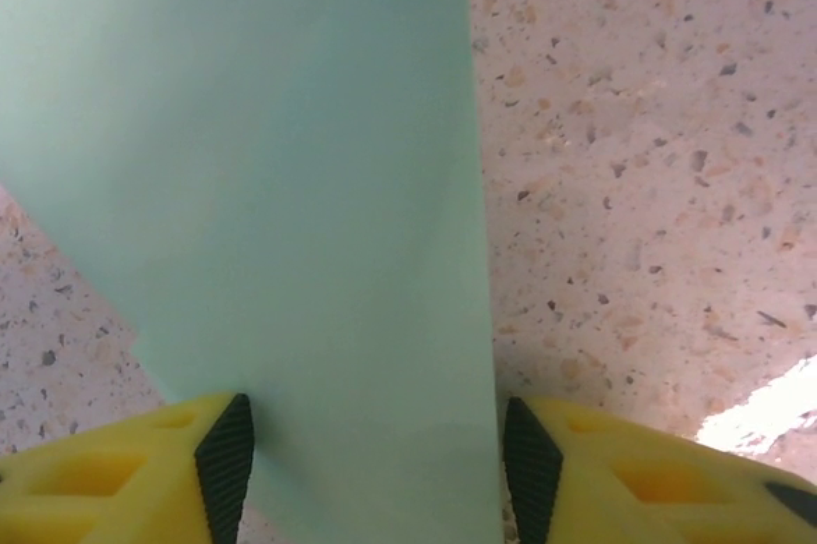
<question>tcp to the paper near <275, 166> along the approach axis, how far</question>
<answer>1.3 inches or so.</answer>
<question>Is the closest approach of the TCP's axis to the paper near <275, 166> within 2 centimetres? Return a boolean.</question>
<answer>False</answer>
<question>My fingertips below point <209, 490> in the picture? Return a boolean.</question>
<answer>False.</answer>
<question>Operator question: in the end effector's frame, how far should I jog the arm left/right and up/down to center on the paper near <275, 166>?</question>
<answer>Move 0.8 inches left and 1.3 inches up.</answer>
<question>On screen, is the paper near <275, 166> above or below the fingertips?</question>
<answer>In the shot, the paper near <275, 166> is above the fingertips.</answer>
